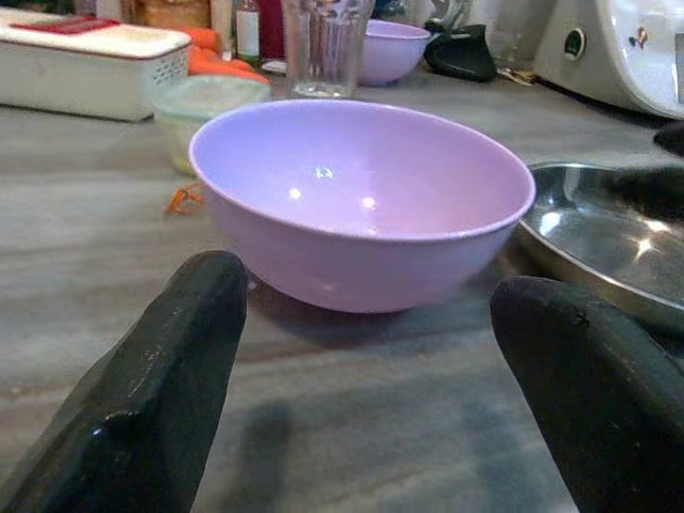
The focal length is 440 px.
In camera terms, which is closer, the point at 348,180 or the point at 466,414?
the point at 466,414

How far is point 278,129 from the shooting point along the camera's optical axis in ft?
0.730

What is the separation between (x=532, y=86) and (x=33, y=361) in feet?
2.294

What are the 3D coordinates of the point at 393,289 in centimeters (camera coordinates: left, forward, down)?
(-1.7, 15.2, 1.2)

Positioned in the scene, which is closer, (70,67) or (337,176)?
(337,176)

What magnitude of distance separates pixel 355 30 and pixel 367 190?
0.186 metres

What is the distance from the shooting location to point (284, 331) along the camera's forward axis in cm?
17.7

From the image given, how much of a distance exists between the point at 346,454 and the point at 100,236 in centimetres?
16.6

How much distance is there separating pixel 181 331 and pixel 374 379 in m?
0.106

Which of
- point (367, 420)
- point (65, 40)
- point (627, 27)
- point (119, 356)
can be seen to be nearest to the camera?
point (119, 356)

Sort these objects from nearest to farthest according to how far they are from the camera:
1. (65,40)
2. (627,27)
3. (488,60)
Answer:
(65,40)
(627,27)
(488,60)

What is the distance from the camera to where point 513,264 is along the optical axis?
0.226m

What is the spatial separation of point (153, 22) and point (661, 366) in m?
0.630

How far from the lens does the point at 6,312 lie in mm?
170

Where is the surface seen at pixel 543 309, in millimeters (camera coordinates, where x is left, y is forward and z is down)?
(-39, 86, 11)

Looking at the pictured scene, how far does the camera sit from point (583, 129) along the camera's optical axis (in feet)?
1.572

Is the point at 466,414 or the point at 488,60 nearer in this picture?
the point at 466,414

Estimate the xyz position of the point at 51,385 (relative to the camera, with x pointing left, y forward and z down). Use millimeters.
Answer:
(99, 146, 44)

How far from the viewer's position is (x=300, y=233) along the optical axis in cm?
13.2

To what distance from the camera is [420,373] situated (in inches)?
6.55

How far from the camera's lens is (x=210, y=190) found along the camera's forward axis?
0.481 feet

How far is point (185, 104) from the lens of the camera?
0.891ft

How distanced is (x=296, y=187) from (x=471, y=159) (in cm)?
9.0
